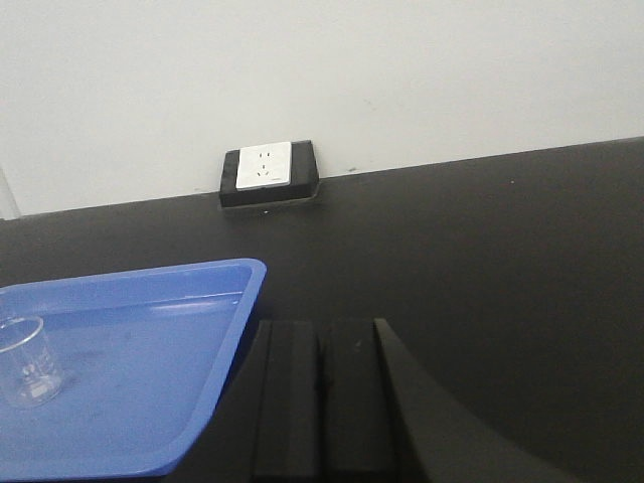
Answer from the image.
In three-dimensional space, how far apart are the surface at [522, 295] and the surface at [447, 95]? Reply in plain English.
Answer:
The surface at [522, 295] and the surface at [447, 95] sit about 427mm from each other.
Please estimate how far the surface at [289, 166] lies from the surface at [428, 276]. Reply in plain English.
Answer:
From the surface at [289, 166] to the surface at [428, 276] it is 359mm.
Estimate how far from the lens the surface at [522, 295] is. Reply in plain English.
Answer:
The surface at [522, 295] appears at a camera distance of 429mm.
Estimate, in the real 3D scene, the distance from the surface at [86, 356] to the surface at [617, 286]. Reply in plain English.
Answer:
From the surface at [86, 356] to the surface at [617, 286] it is 465mm.
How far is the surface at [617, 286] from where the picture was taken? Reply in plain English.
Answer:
Looking through the camera, the surface at [617, 286] is about 417mm away.
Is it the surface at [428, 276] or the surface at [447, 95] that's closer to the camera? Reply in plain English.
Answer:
Between the surface at [428, 276] and the surface at [447, 95], the one more in the foreground is the surface at [428, 276].
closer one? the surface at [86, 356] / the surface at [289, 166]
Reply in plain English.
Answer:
Comparing the surface at [86, 356] and the surface at [289, 166], the smaller distance from the camera belongs to the surface at [86, 356].
